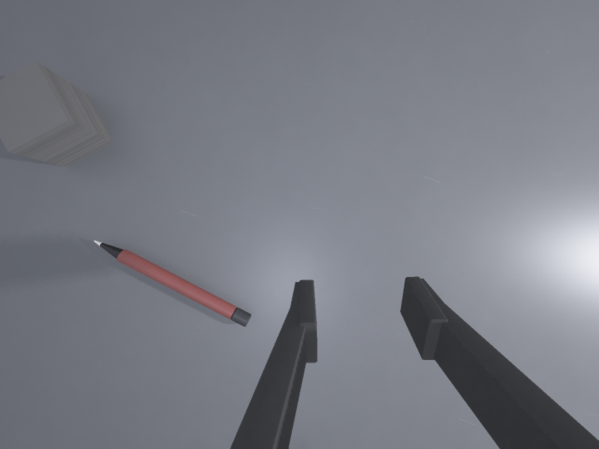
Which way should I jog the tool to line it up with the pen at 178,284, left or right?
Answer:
left
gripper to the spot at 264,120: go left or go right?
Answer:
left
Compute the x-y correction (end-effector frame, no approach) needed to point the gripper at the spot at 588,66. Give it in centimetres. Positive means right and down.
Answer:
+21.5, -11.7
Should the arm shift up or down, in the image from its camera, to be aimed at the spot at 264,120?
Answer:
up
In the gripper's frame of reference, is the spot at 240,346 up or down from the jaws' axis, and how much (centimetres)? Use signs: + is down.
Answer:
+9.4
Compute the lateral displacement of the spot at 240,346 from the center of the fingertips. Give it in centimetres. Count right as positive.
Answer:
-8.0
